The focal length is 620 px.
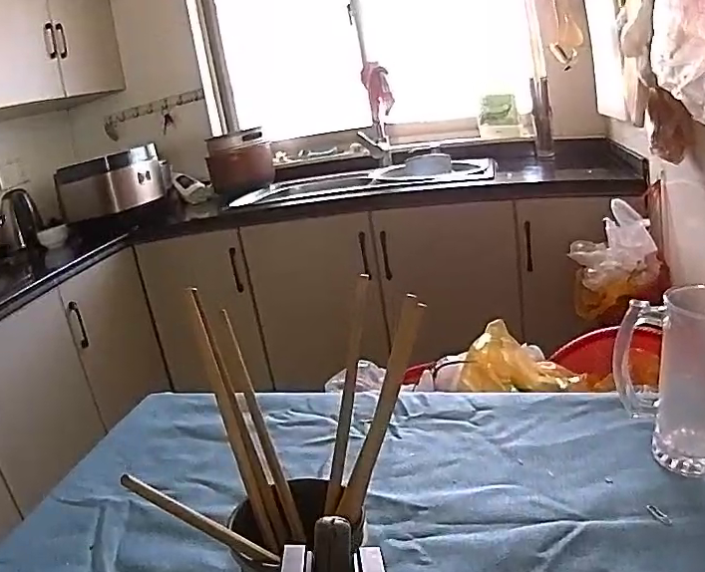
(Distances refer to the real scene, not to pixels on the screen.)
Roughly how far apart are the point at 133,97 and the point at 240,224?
0.921m

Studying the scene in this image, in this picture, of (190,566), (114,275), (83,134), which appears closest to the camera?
(190,566)

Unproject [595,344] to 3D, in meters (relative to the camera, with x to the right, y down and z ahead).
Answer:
(0.417, 0.087, 0.989)

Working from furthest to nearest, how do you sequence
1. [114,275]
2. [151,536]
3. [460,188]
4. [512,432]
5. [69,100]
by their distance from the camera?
[69,100], [114,275], [460,188], [512,432], [151,536]

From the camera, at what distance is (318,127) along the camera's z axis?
2.182 m

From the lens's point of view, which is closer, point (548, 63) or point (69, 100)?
point (548, 63)

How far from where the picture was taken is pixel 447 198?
1.502 m

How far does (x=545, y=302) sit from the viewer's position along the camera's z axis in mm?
1519

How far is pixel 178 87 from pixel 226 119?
219mm

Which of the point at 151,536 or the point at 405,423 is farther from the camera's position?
the point at 405,423

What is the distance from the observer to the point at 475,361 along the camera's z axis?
3.029ft

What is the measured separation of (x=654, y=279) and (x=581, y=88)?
31.79 inches

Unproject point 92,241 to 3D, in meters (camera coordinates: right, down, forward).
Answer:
(-0.758, -0.153, 1.691)

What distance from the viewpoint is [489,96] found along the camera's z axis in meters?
1.938

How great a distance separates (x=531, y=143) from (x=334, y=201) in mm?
763

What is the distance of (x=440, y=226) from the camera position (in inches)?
60.11

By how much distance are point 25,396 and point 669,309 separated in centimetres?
131.5

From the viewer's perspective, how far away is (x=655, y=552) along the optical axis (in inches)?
14.88

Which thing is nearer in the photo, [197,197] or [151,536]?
[151,536]

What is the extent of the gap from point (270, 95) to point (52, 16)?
84.1 centimetres

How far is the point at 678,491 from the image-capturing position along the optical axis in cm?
43.8

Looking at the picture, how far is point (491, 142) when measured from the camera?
1975 mm

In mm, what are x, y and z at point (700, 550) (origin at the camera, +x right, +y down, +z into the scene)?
(262, 181, 369)
